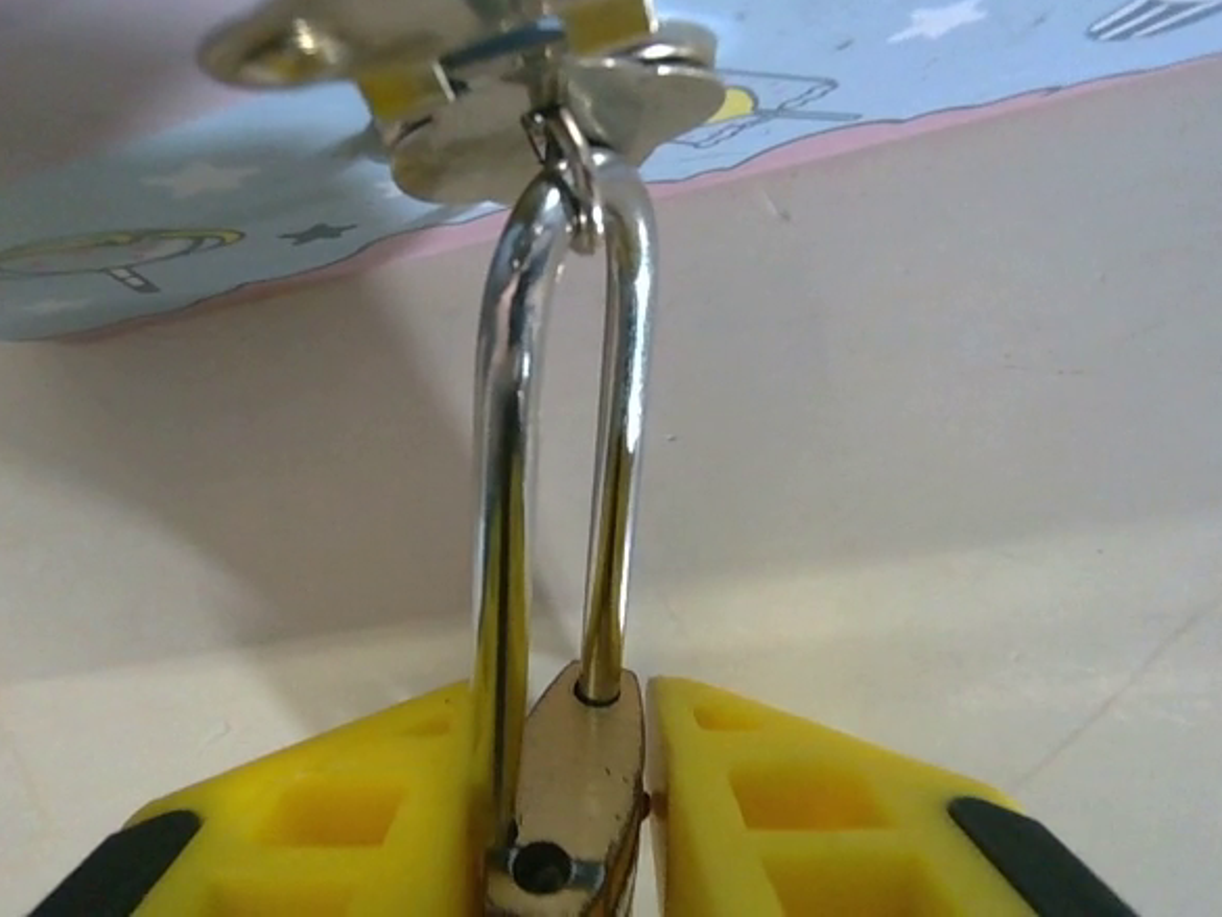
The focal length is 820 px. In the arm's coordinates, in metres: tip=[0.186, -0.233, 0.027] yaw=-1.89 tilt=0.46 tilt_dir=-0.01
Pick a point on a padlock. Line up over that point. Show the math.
Padlock: at (579, 792)
Where the gripper would land: (574, 715)
Error right in the picture ~ 0.003 m
Error up in the picture ~ 0.000 m
Picture right, in the arm's axes = (cos(yaw), sin(yaw)) = (cos(-1.89), sin(-1.89)) = (-0.314, -0.949)
Picture up, in the arm's axes = (-sin(yaw), cos(yaw)) = (0.949, -0.314)
Move = error right * picture right + error up * picture up = 0.003 * (-0.314, -0.949) + 0.000 * (0.949, -0.314) = (-0.001, -0.003) m
Goal = tip + move = (0.186, -0.233) + (-0.001, -0.003) = (0.185, -0.236) m
Length of the move = sqrt((-0.001)**2 + (-0.003)**2) = 0.003 m
Lined up already (within 0.02 m)? 0.003 < 0.02, so yes
